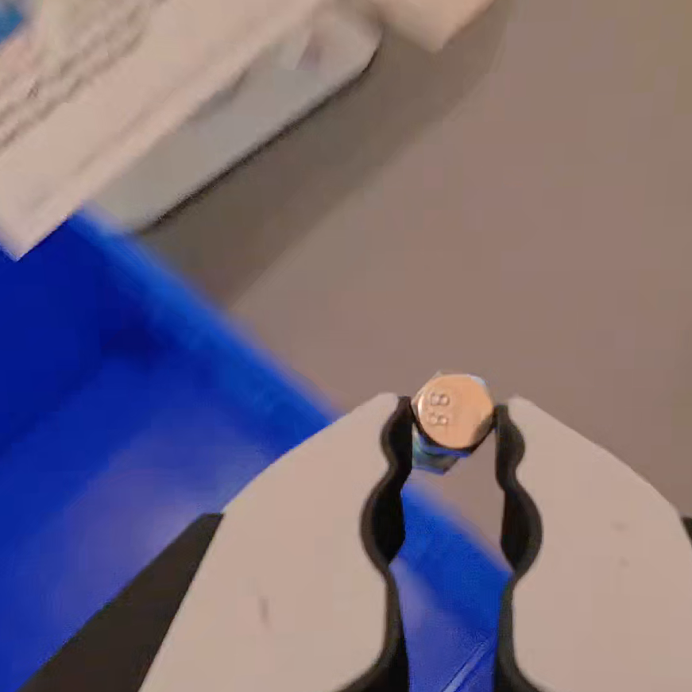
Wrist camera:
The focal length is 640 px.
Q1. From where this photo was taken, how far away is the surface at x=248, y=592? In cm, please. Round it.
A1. 8 cm

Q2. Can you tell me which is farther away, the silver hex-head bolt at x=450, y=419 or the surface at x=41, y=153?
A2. the surface at x=41, y=153

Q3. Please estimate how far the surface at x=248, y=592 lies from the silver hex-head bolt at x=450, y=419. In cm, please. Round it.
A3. 6 cm

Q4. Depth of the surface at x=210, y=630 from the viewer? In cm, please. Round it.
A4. 7 cm

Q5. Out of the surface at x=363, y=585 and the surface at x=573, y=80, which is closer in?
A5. the surface at x=363, y=585

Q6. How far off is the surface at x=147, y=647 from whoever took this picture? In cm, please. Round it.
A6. 7 cm

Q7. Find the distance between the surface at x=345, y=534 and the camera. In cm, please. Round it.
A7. 9 cm

